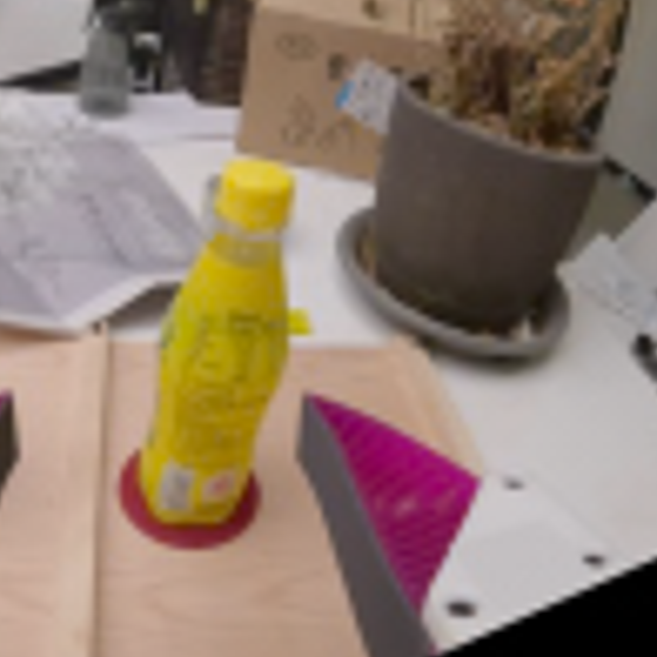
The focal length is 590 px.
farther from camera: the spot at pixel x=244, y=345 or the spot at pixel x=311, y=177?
the spot at pixel x=311, y=177
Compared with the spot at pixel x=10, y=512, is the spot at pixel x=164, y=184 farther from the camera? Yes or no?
yes
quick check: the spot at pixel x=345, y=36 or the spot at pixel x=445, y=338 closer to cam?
the spot at pixel x=445, y=338
